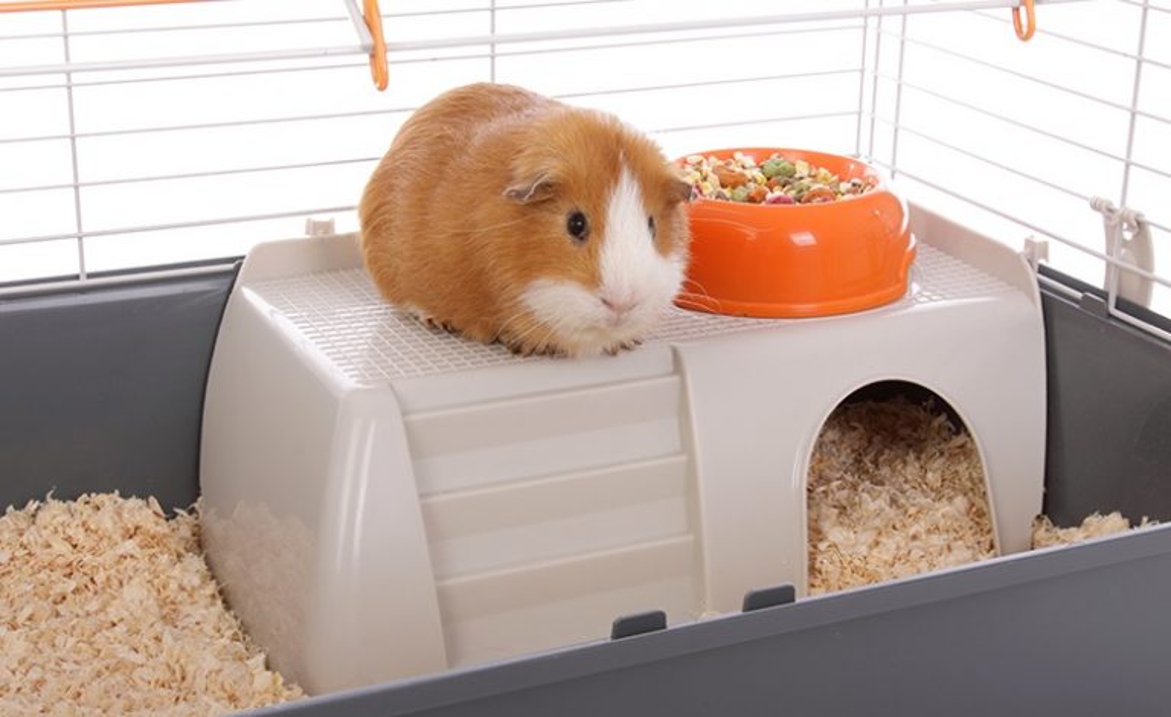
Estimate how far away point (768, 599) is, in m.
1.327
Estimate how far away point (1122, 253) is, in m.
1.624
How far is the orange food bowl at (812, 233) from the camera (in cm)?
156.1
